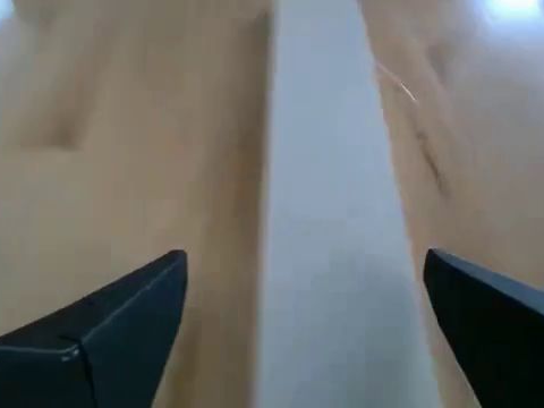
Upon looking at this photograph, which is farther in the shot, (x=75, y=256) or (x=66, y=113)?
(x=66, y=113)

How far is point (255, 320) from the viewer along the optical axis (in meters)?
0.115

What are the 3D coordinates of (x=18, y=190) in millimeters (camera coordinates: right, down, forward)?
(-101, -5, 146)

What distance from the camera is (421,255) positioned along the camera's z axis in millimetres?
128

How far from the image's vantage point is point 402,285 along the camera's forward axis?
0.378ft

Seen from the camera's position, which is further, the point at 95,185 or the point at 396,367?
the point at 95,185

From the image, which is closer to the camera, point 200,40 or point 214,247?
point 214,247

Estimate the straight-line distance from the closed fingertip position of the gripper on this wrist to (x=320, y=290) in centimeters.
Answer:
1.0

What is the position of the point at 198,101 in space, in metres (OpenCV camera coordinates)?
(-0.035, -0.049, 0.176)

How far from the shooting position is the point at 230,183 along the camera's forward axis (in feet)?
0.484

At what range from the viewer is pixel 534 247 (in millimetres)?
130

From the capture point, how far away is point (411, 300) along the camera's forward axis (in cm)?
11.3

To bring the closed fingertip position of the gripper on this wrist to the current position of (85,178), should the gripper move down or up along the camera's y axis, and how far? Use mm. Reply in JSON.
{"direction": "up", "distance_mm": 29}

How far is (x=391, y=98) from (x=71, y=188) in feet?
0.486

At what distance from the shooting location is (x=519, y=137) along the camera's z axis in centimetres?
16.2

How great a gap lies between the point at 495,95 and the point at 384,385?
15.2 cm

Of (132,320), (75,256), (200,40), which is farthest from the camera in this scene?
(200,40)

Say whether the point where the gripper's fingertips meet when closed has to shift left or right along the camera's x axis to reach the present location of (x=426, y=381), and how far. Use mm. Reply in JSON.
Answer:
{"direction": "right", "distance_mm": 32}

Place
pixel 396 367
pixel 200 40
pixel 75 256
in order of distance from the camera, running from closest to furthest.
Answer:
pixel 396 367 → pixel 75 256 → pixel 200 40

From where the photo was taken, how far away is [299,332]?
0.107m

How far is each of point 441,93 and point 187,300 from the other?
152 mm

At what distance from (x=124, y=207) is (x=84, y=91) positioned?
7.9 centimetres

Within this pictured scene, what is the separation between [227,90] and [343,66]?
57mm

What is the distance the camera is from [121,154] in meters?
0.156

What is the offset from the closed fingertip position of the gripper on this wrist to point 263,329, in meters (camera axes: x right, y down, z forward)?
(-0.014, 0.018, -0.001)

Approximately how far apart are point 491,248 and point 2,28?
27.7 cm

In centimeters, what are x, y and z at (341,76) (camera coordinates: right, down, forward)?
(3.2, -5.8, 16.7)
